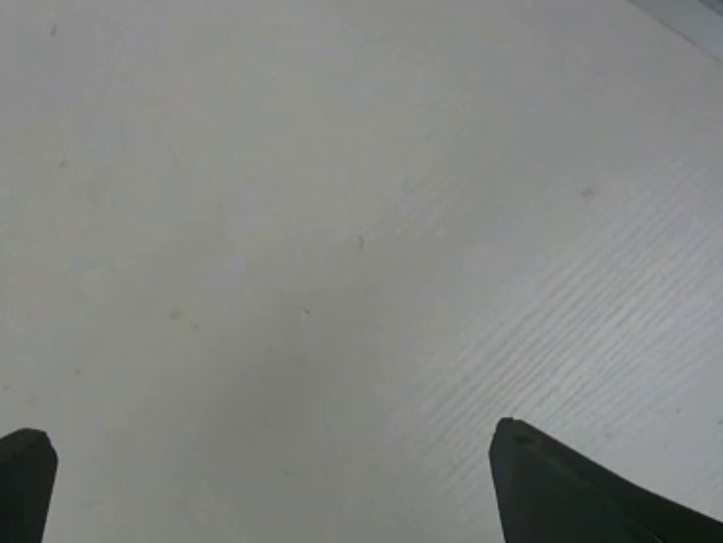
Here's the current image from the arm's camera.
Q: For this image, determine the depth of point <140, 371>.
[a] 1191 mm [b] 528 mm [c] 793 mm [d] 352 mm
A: d
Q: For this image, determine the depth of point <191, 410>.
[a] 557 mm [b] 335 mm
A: b
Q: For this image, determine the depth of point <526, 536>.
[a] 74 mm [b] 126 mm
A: b
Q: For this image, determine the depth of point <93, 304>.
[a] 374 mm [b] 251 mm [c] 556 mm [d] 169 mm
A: a
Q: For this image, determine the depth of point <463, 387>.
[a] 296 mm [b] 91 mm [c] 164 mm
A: a
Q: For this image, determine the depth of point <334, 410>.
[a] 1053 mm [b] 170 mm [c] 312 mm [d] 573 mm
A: c
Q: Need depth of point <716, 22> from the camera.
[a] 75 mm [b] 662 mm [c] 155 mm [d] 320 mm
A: d
